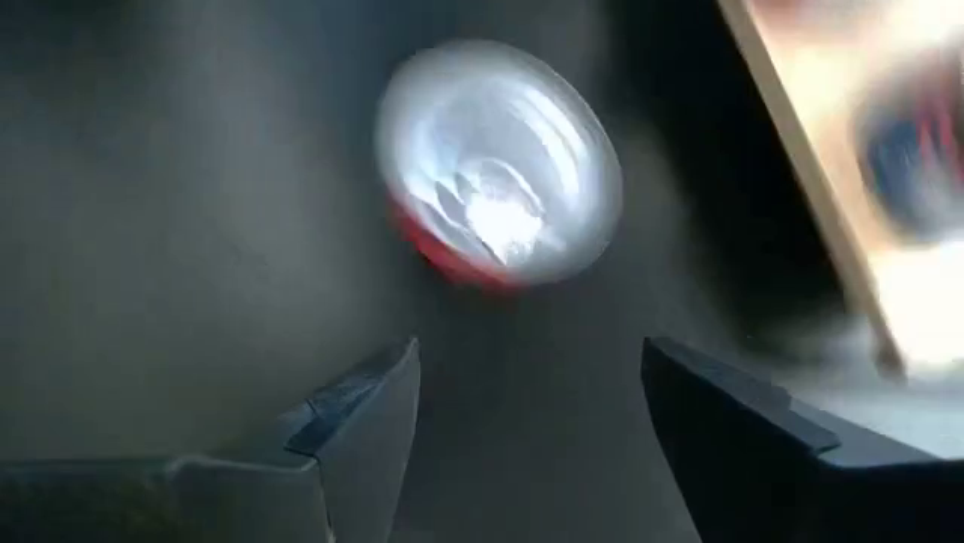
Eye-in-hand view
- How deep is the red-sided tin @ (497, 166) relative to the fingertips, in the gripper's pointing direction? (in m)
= 0.095
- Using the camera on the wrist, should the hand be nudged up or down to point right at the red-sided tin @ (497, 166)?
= up
